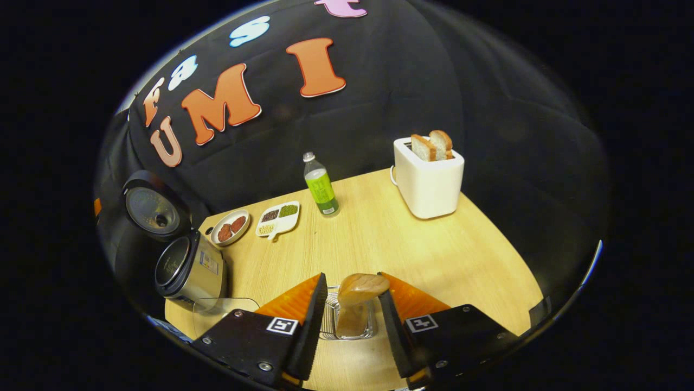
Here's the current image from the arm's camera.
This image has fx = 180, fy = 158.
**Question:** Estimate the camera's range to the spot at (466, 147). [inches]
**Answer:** About 23.7 inches.

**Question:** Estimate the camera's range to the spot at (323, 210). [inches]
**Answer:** About 19.0 inches.

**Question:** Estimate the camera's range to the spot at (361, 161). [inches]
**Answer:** About 26.9 inches.

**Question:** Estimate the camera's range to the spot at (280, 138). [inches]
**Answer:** About 23.1 inches.

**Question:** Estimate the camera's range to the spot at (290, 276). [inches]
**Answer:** About 13.4 inches.

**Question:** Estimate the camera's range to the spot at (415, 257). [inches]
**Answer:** About 12.2 inches.

